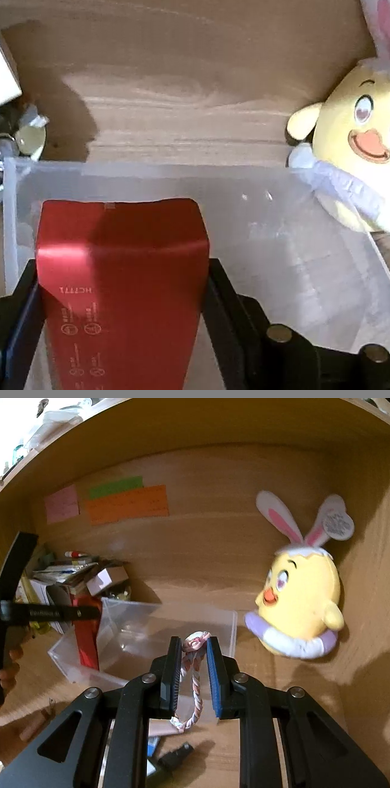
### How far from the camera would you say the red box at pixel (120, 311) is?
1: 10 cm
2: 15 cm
1

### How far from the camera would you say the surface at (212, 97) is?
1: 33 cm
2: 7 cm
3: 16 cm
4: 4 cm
1

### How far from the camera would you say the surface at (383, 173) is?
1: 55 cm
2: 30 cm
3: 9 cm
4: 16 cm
2

